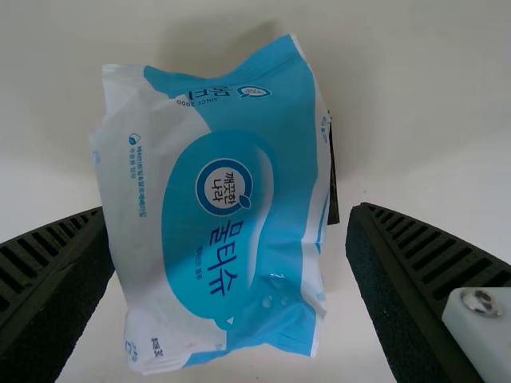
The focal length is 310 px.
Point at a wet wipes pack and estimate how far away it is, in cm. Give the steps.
Position in the image: (213, 165)
Edge pixels: (106, 225), (328, 191)
Apparent size = sqrt((328 - 106)^2 + (225 - 191)^2) = 225 px
Physical size: about 7.7 cm
Distance from the camera = focal length * physical size / apparent size = 310 * 7.7 / 225 = 10.6 cm
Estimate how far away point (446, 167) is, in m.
0.154
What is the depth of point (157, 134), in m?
0.095
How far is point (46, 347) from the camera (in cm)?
7.3
